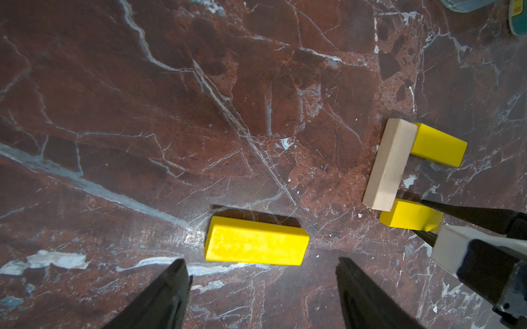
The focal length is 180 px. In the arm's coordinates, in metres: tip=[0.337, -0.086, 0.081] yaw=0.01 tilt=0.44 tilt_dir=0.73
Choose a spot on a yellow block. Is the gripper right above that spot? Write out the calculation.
Yellow block: at (244, 241)
Going straight down, the gripper lands at: (235, 210)
Error right in the image ≈ 0.003 m
Error up in the image ≈ -0.020 m
Image right, in the arm's axes = (cos(yaw), sin(yaw)) = (cos(0.01), sin(0.01)) = (1.000, 0.010)
Image up, in the arm's axes = (-sin(yaw), cos(yaw)) = (-0.010, 1.000)
Move = error right × image right + error up × image up = 0.003 × (1.000, 0.010) + (-0.020) × (-0.010, 1.000) = (0.003, -0.020) m
Target = tip + move = (0.337, -0.086) + (0.003, -0.020) = (0.340, -0.106) m
Length of the move = √(0.003² + (-0.020)²) = 0.02022 m
Lined up (within 0.02 m)? 0.02022 ≥ 0.02, so no
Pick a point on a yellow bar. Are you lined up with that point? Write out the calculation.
Yellow bar: at (410, 215)
Going straight down, the gripper lands at: (235, 210)
Error right in the image ≈ 0.200 m
Error up in the image ≈ -0.029 m
Image right, in the arm's axes = (cos(yaw), sin(yaw)) = (cos(0.01), sin(0.01)) = (1.000, 0.010)
Image up, in the arm's axes = (-sin(yaw), cos(yaw)) = (-0.010, 1.000)
Move = error right × image right + error up × image up = 0.200 × (1.000, 0.010) + (-0.029) × (-0.010, 1.000) = (0.200, -0.027) m
Target = tip + move = (0.337, -0.086) + (0.200, -0.027) = (0.537, -0.113) m
Length of the move = √(0.200² + (-0.027)²) = 0.202 m
Lined up (within 0.02 m)? 0.202 ≥ 0.02, so no
